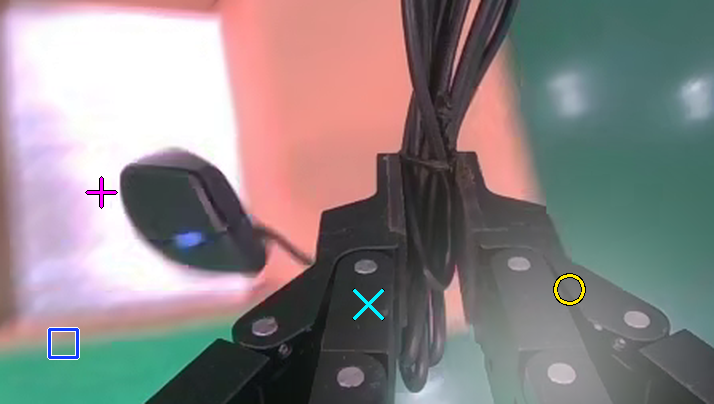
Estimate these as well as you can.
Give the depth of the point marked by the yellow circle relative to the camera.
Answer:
Looks like 10.8 centimetres.
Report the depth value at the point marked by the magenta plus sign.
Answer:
Around 42.1 centimetres.
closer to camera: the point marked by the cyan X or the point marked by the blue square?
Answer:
That's the point marked by the cyan X.
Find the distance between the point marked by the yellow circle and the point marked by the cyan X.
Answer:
Around 3.2 centimetres.
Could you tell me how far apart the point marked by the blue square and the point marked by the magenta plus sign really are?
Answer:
Looks like 8.9 centimetres.
